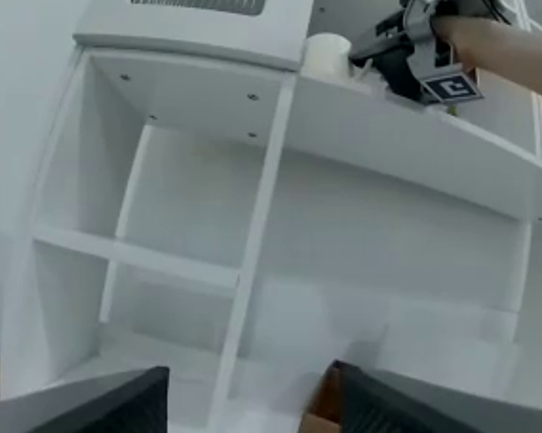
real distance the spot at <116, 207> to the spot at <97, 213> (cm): 5.8
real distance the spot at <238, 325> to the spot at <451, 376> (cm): 55.6
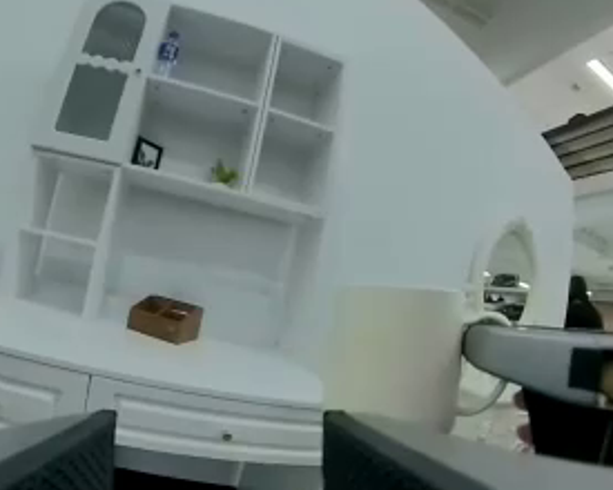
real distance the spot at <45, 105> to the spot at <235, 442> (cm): 109.5
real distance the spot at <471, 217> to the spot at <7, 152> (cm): 216.8
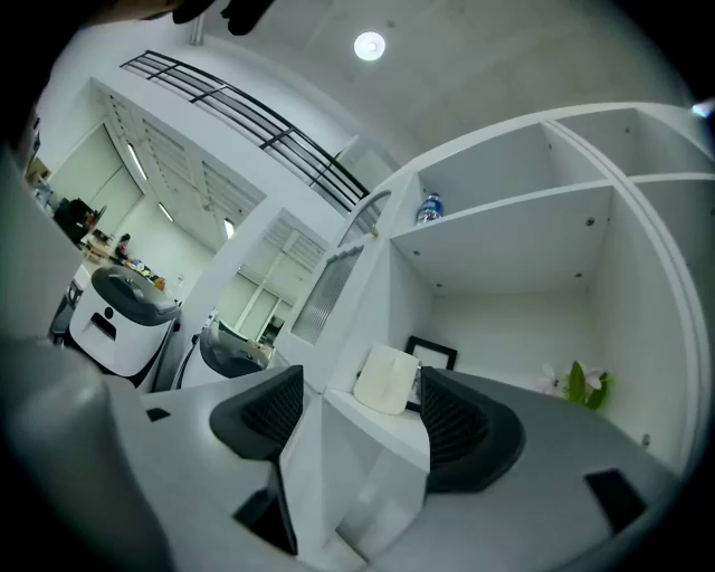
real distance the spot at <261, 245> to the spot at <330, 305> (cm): 319.2
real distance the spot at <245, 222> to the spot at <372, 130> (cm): 280.3
